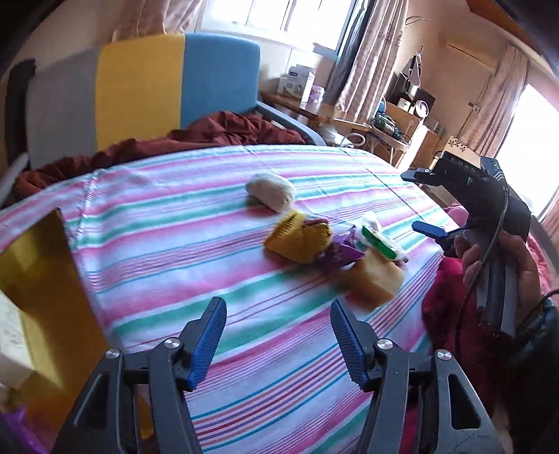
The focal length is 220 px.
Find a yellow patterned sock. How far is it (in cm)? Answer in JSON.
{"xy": [297, 240], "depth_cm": 25.6}
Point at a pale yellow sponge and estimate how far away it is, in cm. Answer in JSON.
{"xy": [374, 279], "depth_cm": 23.4}
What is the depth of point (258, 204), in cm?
33.6
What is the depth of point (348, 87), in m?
1.243
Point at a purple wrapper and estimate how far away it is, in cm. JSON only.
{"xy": [341, 253], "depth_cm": 25.5}
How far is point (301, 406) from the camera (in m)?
0.152
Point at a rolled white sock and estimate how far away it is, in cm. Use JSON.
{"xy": [271, 191], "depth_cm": 31.4}
